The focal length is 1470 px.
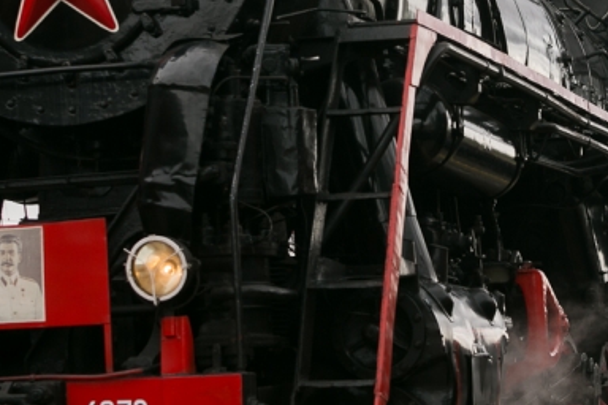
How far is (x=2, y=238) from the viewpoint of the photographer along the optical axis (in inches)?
206

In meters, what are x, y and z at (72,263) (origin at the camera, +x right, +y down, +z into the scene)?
(-0.80, 0.21, 5.14)

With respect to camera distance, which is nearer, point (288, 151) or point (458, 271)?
point (288, 151)

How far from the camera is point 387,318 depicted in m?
5.06

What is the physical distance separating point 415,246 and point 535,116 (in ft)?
5.95

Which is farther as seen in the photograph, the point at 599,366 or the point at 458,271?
the point at 599,366

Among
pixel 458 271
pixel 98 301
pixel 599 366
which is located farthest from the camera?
pixel 599 366

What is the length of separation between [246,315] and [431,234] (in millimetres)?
1548

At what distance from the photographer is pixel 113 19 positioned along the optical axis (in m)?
5.60

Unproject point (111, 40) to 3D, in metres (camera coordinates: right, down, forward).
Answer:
(-0.72, -0.61, 5.61)

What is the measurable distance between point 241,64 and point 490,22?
257 centimetres

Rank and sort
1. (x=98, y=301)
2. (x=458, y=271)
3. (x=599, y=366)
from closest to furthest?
(x=98, y=301)
(x=458, y=271)
(x=599, y=366)

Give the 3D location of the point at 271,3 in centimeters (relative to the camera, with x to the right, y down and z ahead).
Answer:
(-11, -71, 525)

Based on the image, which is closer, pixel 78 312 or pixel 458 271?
pixel 78 312

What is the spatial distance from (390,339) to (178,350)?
732 millimetres

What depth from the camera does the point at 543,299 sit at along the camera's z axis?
7367mm

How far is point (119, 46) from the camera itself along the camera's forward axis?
5.61 metres

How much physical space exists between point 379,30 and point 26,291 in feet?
5.37

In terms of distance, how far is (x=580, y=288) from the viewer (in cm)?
862

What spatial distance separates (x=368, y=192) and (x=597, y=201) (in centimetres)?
344

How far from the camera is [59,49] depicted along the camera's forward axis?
570 centimetres

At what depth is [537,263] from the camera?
8638 mm

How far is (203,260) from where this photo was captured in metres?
5.21
